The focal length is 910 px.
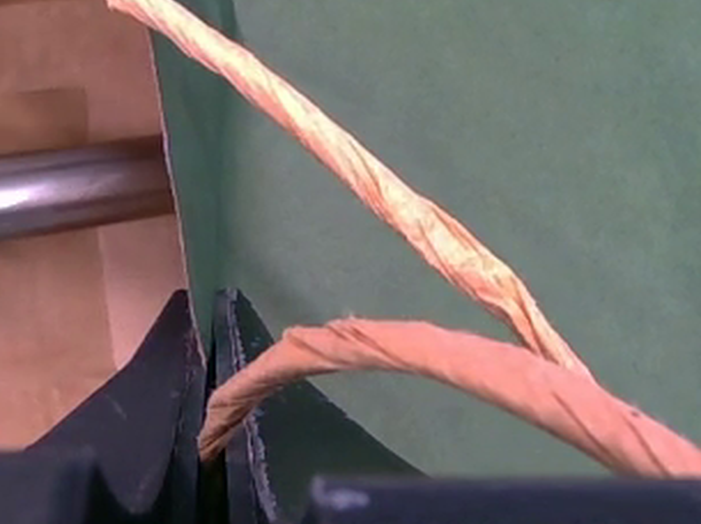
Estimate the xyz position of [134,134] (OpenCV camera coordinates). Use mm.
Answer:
(-56, -33, 229)

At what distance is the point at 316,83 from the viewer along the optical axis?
0.824 ft

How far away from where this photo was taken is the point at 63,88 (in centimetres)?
22.5

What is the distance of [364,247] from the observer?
0.246m

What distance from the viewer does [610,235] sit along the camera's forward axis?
0.280 metres

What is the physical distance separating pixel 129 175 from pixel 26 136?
2.9 centimetres

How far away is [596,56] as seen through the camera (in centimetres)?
28.4

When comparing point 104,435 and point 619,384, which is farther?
point 619,384

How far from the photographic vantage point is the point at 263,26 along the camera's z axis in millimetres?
247

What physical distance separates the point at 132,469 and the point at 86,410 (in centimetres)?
1.8

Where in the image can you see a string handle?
(389, 212)

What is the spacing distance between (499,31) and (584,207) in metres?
0.058

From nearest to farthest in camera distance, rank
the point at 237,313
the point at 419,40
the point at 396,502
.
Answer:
the point at 396,502
the point at 237,313
the point at 419,40

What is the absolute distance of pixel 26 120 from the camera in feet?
0.725

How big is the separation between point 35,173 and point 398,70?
109 millimetres

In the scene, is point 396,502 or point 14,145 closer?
point 396,502

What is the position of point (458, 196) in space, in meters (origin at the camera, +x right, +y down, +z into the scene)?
(0.030, -0.019, 0.264)

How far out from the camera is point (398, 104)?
262 mm
